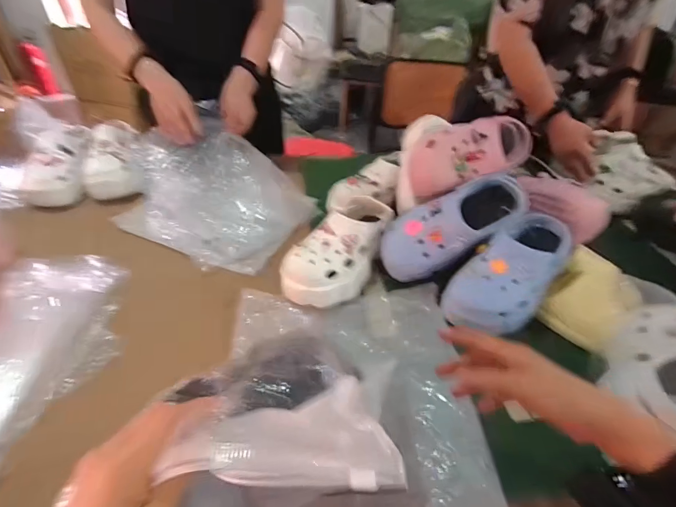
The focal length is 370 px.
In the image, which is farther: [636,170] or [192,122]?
[636,170]

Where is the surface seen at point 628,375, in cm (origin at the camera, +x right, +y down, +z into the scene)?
(37.0, 15.5, 46.7)

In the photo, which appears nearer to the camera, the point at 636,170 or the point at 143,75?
the point at 143,75

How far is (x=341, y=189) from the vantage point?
2.582ft

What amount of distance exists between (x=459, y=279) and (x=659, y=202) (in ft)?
1.917

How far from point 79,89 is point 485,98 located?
2.272 m

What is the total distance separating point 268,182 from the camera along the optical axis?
873 mm

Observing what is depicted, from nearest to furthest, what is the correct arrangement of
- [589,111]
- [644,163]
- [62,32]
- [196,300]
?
[196,300]
[644,163]
[589,111]
[62,32]

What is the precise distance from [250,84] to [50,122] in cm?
88.3

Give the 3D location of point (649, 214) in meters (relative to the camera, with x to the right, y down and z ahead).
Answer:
(0.707, -0.087, 0.833)

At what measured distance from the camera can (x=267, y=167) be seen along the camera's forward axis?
879mm

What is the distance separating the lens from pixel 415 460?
437mm

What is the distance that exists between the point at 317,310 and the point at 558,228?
42.5 centimetres

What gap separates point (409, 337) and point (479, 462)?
0.619 feet

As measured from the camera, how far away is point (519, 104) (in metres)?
1.007

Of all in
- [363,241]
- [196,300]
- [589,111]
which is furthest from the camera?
[589,111]

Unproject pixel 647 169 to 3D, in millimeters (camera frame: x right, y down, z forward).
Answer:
(805, -218, 955)

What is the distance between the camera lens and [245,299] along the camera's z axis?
2.033 feet

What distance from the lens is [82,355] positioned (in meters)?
0.524

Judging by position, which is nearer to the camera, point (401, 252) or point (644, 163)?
point (401, 252)

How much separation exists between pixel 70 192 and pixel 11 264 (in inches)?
8.09

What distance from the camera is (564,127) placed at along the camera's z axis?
3.108 ft

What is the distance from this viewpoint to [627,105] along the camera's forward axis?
1047mm
